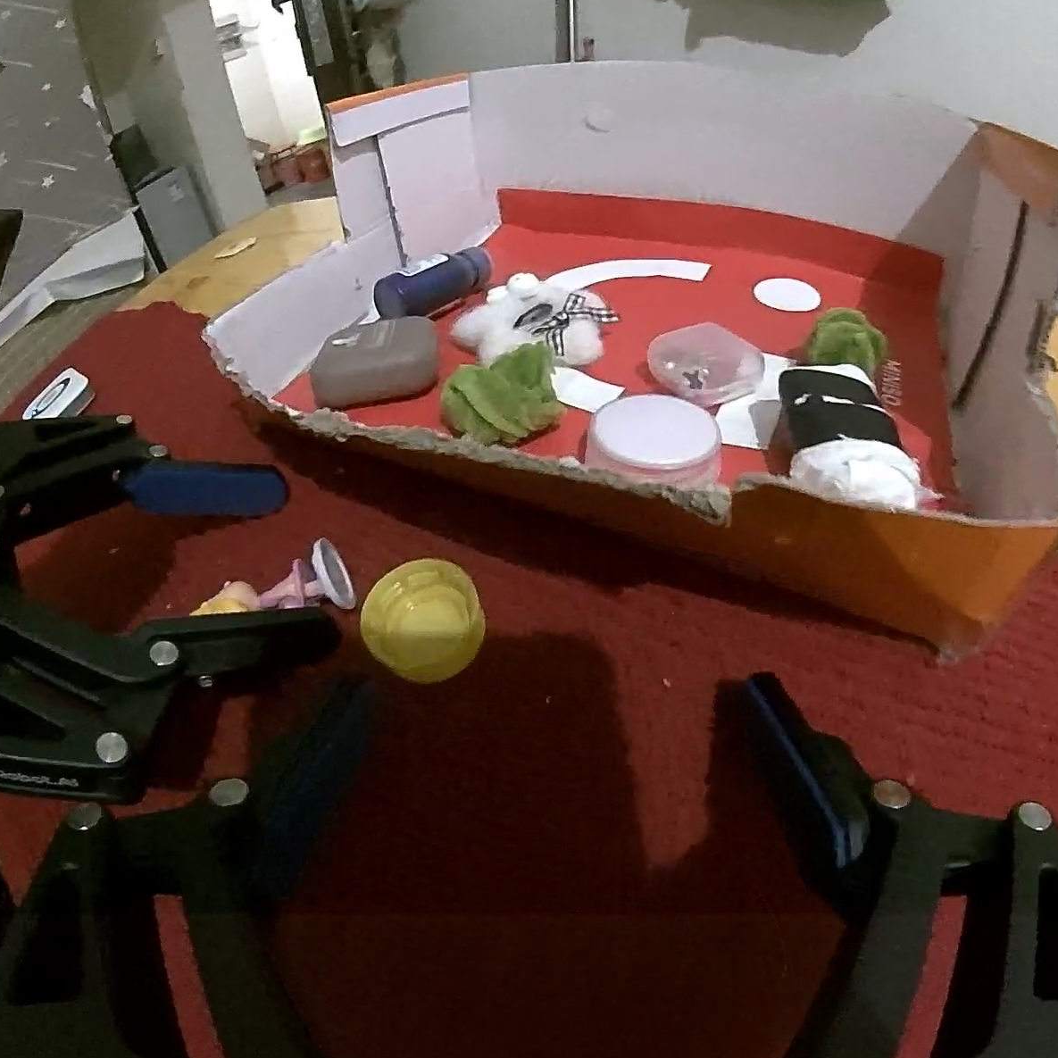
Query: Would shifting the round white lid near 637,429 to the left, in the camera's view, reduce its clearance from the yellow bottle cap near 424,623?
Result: yes
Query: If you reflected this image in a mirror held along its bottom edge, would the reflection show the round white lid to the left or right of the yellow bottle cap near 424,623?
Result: right
